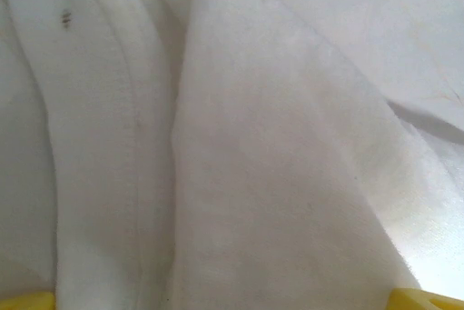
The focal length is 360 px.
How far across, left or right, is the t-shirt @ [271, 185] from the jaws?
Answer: 12 mm to the right
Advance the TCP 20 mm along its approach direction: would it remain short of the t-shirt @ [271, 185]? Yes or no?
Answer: no
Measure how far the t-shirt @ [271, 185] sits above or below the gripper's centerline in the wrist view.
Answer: 32 mm up
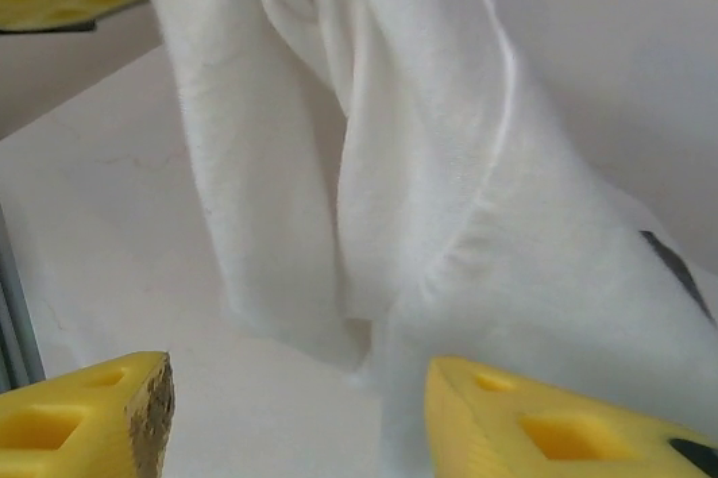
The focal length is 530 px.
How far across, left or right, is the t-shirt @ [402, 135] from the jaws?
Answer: 22 mm to the right
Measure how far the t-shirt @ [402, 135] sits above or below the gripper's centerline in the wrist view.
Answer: 32 mm up
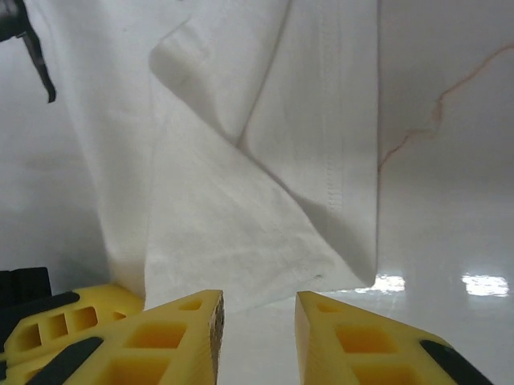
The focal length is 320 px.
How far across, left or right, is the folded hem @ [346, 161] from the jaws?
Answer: 35 mm to the right
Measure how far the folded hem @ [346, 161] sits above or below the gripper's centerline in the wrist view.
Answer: 27 mm up
